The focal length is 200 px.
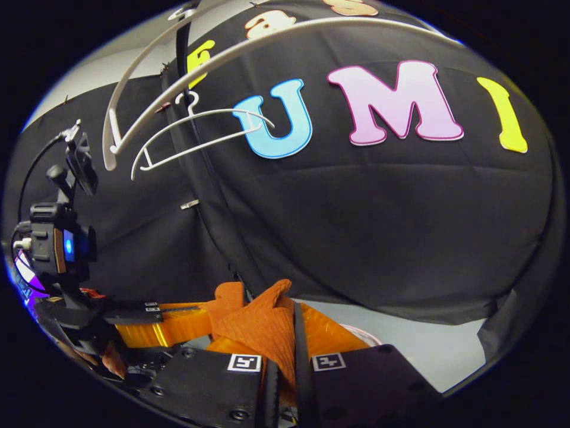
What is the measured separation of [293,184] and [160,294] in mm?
1106

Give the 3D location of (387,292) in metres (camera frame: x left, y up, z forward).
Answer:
(-0.482, -0.411, 0.722)

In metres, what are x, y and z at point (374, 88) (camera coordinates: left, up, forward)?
(-0.249, 0.400, 0.369)

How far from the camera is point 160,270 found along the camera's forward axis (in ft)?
3.020

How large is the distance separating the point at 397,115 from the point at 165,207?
1.133 m

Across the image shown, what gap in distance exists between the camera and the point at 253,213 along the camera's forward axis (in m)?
0.914

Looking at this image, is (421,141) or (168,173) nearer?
(421,141)

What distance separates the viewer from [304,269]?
3.077 ft

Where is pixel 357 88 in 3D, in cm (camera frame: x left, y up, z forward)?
(-20.8, 41.0, 39.6)

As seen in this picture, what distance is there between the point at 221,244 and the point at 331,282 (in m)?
0.650

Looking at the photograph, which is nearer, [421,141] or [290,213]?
[421,141]

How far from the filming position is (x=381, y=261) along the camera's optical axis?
0.661 meters

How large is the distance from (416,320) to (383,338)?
0.727ft

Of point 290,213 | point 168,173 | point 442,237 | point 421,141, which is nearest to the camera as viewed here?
point 421,141

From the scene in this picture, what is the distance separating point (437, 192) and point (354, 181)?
0.273 m

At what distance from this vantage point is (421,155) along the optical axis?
1.318 feet

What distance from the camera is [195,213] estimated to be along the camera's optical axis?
965mm

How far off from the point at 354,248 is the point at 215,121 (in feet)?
2.820

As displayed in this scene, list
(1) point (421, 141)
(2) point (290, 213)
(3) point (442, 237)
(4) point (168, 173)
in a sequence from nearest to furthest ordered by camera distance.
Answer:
(1) point (421, 141)
(3) point (442, 237)
(2) point (290, 213)
(4) point (168, 173)

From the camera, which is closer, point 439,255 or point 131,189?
point 439,255

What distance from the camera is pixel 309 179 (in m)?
0.652

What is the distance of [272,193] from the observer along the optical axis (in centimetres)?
77.2

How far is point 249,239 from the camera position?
1056 millimetres
